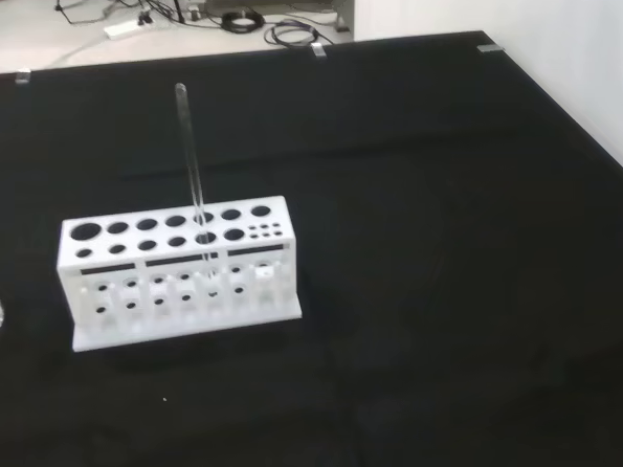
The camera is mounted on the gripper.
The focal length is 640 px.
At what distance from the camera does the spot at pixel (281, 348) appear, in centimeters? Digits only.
65.1
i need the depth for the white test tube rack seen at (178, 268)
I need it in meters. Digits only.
0.646
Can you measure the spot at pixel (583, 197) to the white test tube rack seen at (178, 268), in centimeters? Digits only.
53.7
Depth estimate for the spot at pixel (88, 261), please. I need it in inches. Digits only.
24.3
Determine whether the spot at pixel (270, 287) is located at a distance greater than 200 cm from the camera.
no
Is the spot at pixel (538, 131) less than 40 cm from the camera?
no
